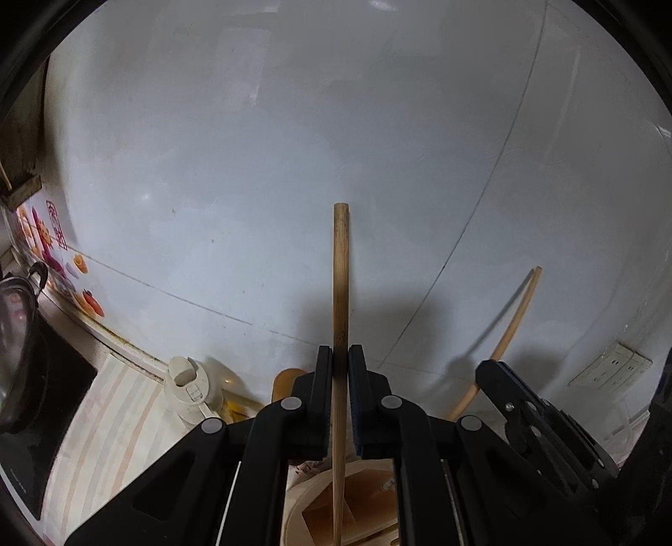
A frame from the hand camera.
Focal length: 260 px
> Let me know whether the spot at x=437, y=134 is farther from the camera than 0.057 m. Reply YES or NO.
YES
> What's the distance from my viewpoint to the spot at x=137, y=380? (Unit: m) Digits only.
0.324
> What's the distance to the spot at x=490, y=145 from the camera position? (Unit: m) Digits only.
0.103
> From where this photo was taken, how far away is the spot at x=304, y=102? (Unit: m) Digits only.
0.106
> If I drew a straight line from the spot at x=155, y=117 to the spot at x=437, y=134, how long would it be? (Unit: m) Digits only.
0.174
> Now find how far the spot at x=518, y=256 is from the spot at x=490, y=145. (Unit: m) Digits only.
0.076
